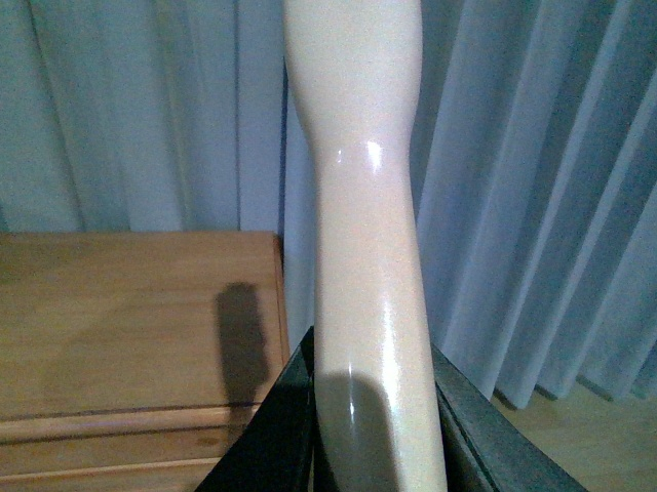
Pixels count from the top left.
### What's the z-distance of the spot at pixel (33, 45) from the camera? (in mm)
589 mm

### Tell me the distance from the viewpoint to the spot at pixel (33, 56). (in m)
0.593 m

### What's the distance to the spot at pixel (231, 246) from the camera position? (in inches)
29.3 in

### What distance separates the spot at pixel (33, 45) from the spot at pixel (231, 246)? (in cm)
41.5 cm

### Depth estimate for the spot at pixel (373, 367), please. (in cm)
7.4 cm

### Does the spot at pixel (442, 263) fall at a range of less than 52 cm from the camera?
no

